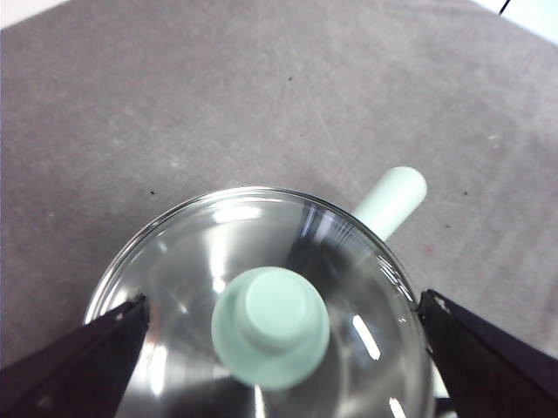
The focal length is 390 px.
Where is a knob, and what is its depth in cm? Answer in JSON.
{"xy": [271, 325], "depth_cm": 14.7}
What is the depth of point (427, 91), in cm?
51.1
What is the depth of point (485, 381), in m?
0.089
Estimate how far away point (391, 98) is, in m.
0.494
